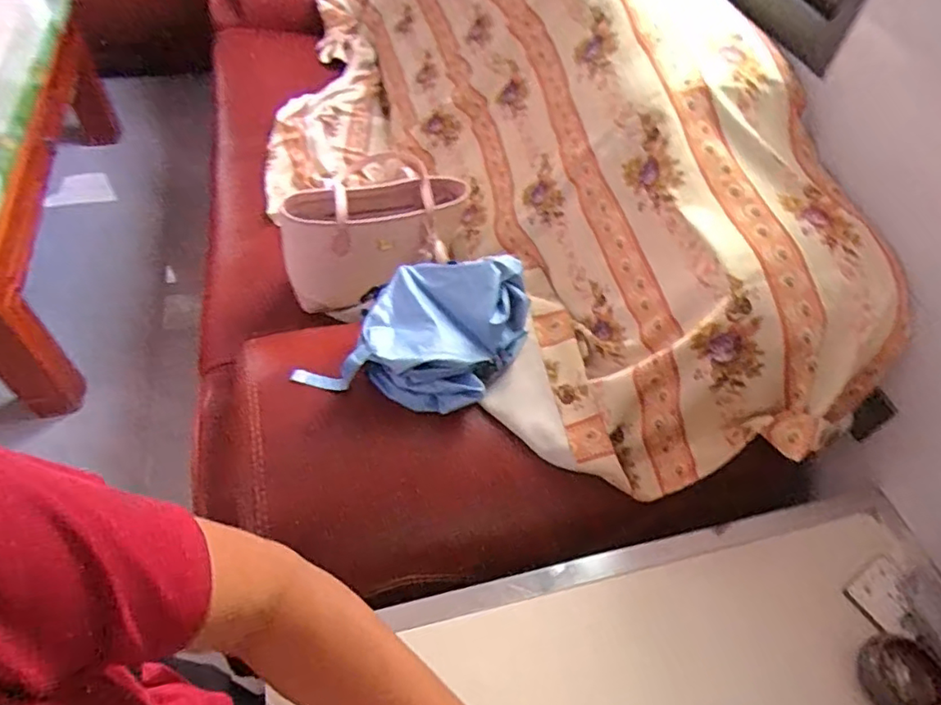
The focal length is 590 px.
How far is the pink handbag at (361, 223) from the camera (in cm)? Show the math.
Edge pixels: (286, 272), (464, 182)
Physical span ≈ 38.0 cm
Span in the image = √((464 − 286)² + (272 − 182)²) = 199 px
Distance = focal length × physical span ÷ span in the image = 590 × 38.0 ÷ 199 = 112.7 cm
